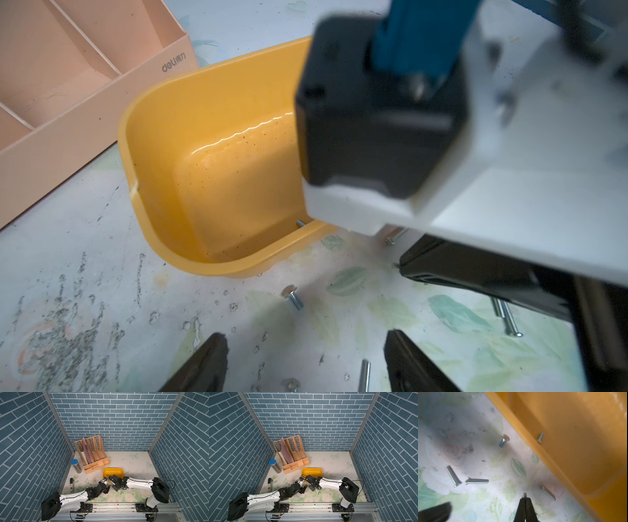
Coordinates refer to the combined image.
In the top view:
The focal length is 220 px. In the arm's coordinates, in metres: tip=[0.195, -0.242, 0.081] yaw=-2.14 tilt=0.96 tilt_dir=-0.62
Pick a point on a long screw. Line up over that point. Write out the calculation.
Long screw: pixel (364, 373)
Going straight down, the gripper lands at: (299, 332)
Error right in the image ≈ 0.045 m
Error up in the image ≈ -0.024 m
Image right, in the arm's axes = (cos(yaw), sin(yaw)) = (cos(-2.14), sin(-2.14)) = (-0.539, -0.842)
Image up, in the arm's axes = (-sin(yaw), cos(yaw)) = (0.842, -0.539)
Move = error right × image right + error up × image up = 0.045 × (-0.539, -0.842) + (-0.024) × (0.842, -0.539) = (-0.044, -0.025) m
Target = tip + move = (0.195, -0.242) + (-0.044, -0.025) = (0.151, -0.267) m
Length of the move = √((-0.044)² + (-0.025)²) = 0.051 m
Lined up already (within 0.02 m)? 0.051 ≥ 0.02, so no
